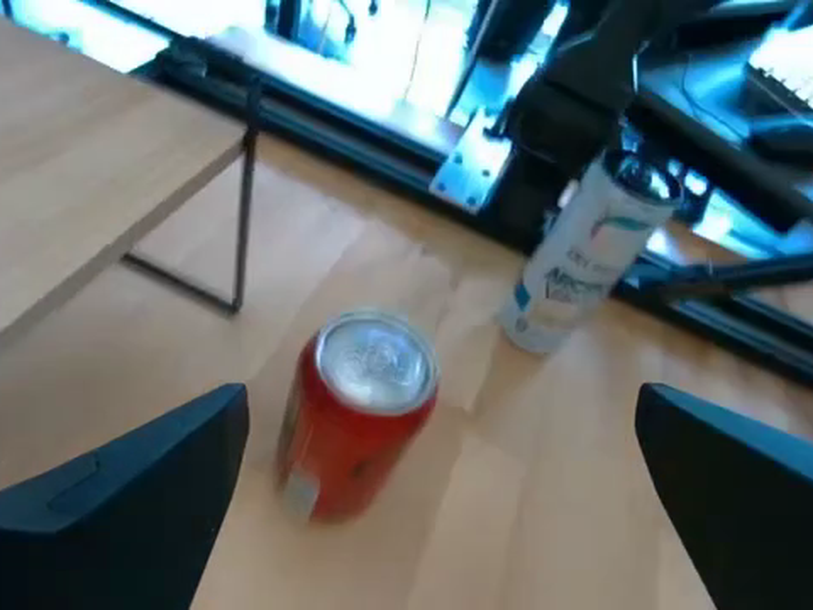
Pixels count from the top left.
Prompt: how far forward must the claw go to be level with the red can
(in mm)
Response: 104

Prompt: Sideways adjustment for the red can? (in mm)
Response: left: 19

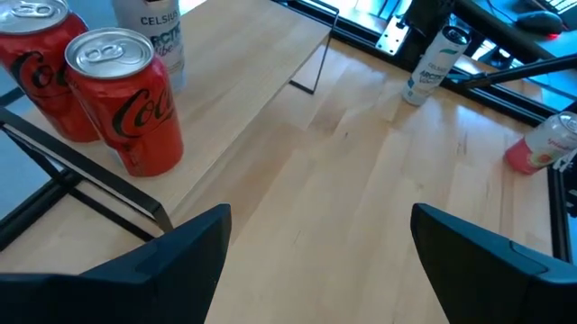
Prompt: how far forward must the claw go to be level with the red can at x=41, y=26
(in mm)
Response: 132

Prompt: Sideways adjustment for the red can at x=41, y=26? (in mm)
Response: left: 190

